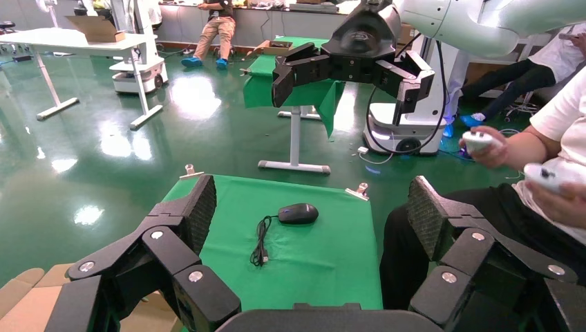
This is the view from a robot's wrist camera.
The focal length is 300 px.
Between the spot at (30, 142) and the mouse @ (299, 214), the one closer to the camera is the mouse @ (299, 214).
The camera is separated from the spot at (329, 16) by 16 ft.
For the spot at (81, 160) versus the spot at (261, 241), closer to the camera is the spot at (261, 241).
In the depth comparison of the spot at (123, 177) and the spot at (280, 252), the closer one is the spot at (280, 252).
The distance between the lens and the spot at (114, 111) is 11 ft.
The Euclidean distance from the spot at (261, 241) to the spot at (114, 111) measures 11 ft.
